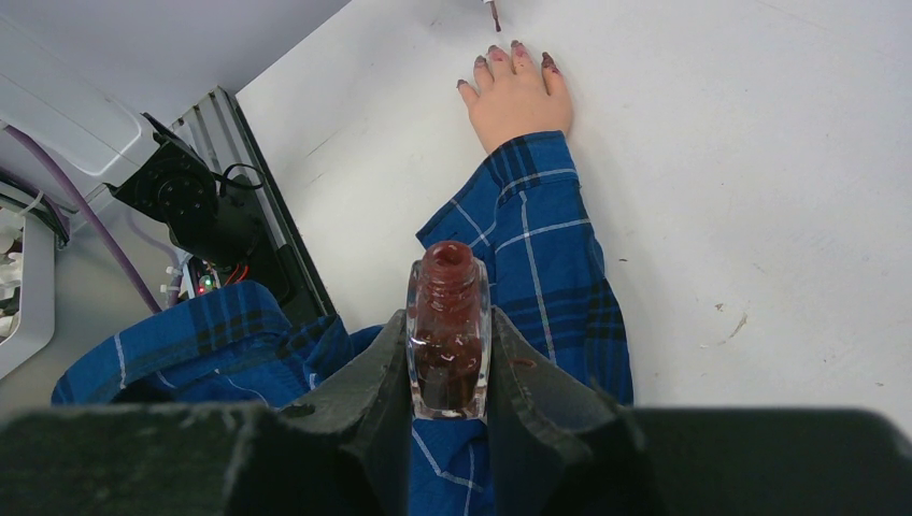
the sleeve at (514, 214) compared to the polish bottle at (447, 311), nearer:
polish bottle
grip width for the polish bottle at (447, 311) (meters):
0.02
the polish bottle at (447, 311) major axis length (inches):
2
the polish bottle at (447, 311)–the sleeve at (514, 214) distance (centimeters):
22
